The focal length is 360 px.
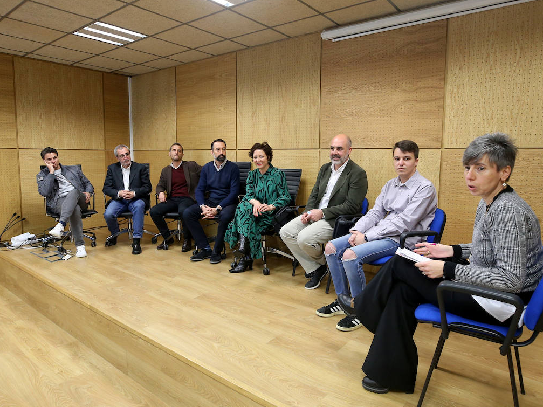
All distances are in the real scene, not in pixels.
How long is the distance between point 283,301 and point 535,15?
2890 millimetres

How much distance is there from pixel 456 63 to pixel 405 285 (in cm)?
226

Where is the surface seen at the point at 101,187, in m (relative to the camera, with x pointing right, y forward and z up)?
(-2.69, 5.66, 0.26)

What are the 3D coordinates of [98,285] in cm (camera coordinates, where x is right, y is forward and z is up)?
(-151, 319, -72)

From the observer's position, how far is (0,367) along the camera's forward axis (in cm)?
255

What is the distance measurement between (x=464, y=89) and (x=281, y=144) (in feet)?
6.40

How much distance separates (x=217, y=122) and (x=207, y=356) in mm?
3377

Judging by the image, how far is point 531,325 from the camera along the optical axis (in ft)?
4.47

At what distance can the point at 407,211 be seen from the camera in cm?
243

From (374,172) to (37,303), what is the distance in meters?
3.48

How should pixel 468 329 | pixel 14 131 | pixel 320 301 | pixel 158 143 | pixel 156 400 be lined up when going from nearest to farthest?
pixel 468 329
pixel 156 400
pixel 320 301
pixel 14 131
pixel 158 143

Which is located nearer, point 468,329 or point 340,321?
point 468,329

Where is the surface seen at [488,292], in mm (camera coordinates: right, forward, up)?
(795, 1321, -327)

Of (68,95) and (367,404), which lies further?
(68,95)

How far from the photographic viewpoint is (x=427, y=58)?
3093mm

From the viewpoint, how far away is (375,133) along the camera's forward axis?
3.46 metres

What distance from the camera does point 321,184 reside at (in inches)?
132

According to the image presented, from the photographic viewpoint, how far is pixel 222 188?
4.13 meters

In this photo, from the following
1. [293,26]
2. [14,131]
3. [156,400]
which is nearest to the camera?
[156,400]

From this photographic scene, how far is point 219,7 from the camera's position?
10.3 feet

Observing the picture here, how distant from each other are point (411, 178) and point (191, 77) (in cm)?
364

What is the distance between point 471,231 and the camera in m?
3.08

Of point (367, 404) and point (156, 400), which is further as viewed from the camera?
point (156, 400)
